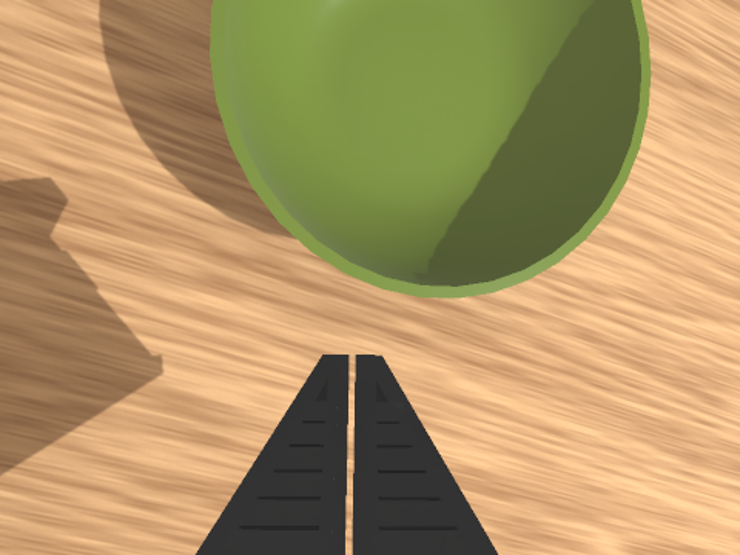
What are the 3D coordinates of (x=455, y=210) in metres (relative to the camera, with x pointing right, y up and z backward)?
(0.025, 0.020, -0.176)

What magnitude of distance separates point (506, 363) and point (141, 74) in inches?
5.30

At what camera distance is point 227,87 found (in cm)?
13.4

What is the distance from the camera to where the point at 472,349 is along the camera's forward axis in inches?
7.41

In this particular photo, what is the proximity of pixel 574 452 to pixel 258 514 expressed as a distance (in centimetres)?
15.0

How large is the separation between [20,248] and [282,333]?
7.0 centimetres

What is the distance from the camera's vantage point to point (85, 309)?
0.524 feet

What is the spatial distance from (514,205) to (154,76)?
0.104 m

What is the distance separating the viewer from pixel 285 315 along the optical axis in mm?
173

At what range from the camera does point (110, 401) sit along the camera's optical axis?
0.535 ft

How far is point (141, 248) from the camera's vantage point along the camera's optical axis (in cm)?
16.2

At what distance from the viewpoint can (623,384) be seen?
0.203 m

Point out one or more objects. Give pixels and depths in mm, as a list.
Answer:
- bowl (433, 128): 176 mm

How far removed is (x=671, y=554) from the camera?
0.699 ft

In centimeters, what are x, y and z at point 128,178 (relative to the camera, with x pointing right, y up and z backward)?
(-6.3, 2.6, -16.0)

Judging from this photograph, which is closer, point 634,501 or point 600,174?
point 600,174
